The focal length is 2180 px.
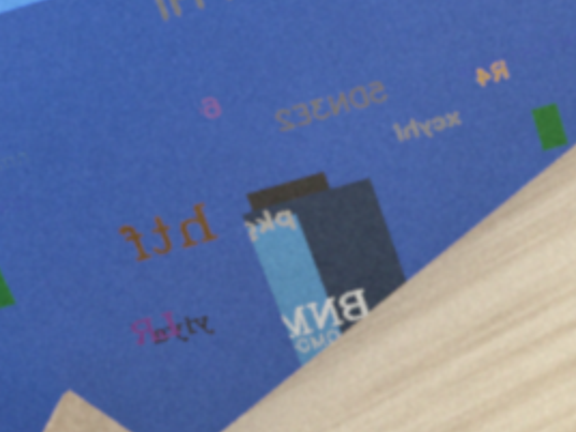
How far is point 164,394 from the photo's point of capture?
0.499m

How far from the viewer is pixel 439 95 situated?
1.507 feet

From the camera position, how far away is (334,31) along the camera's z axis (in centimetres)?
45.1

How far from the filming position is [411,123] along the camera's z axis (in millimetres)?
463

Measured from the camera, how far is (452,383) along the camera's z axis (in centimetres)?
43.0

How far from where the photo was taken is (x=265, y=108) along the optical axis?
0.460 m

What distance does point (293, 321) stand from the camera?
1.605 feet

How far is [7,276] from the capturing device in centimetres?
48.0
